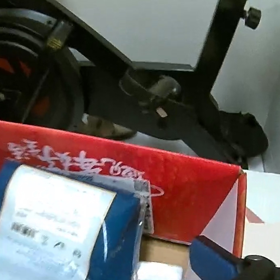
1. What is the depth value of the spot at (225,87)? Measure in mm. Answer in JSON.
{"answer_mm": 1101}
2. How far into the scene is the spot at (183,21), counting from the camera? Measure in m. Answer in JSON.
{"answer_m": 0.944}
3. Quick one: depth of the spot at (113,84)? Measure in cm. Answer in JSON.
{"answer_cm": 83.8}
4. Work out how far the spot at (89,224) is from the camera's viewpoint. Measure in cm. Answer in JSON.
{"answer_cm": 22.5}
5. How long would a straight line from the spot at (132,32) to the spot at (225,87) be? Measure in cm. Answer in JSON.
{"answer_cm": 39.6}
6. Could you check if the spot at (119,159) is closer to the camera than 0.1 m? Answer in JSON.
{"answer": false}
